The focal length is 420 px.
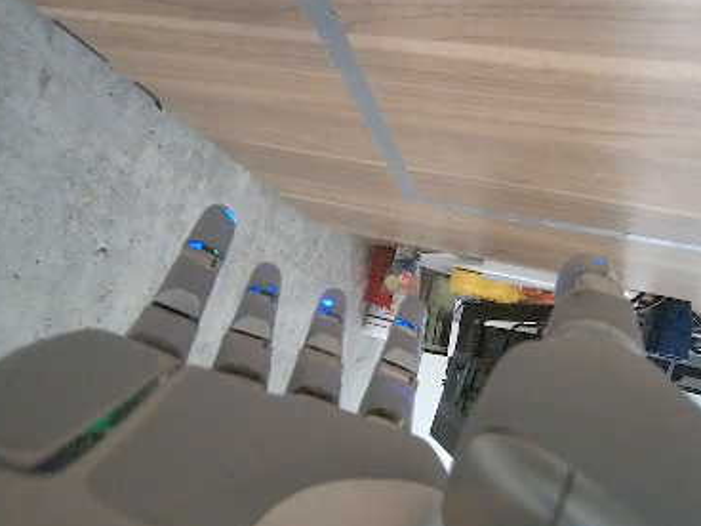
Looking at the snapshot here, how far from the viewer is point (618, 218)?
37.8 cm

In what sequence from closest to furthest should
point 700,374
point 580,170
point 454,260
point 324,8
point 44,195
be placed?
point 324,8 < point 580,170 < point 44,195 < point 454,260 < point 700,374

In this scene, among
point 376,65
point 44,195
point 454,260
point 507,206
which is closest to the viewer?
point 376,65

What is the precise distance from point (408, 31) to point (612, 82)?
0.109m

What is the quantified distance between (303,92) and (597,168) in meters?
0.223

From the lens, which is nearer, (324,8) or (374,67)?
(324,8)

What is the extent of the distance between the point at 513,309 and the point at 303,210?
41.0 cm

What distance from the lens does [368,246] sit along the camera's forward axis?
3.579ft

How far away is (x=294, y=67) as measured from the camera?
11.74 inches

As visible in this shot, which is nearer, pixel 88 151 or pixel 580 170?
pixel 580 170

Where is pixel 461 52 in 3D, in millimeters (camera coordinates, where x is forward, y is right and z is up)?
(230, 61, 103)

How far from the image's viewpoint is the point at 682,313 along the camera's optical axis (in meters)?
0.718

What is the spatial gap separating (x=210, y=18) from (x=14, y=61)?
156mm

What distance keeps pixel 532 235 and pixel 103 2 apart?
43.9 cm

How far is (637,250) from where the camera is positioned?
441 mm

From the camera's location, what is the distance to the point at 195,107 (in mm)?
422

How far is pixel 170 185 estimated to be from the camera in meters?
0.468

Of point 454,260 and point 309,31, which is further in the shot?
point 454,260

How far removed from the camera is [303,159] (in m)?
0.472

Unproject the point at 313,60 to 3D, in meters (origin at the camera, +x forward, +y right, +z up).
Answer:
(0.282, -0.022, 0.118)

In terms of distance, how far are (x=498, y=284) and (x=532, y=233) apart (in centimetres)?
48.6

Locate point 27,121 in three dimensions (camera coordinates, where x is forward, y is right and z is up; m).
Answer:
(0.340, -0.230, 0.092)

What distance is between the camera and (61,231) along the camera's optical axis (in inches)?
14.64
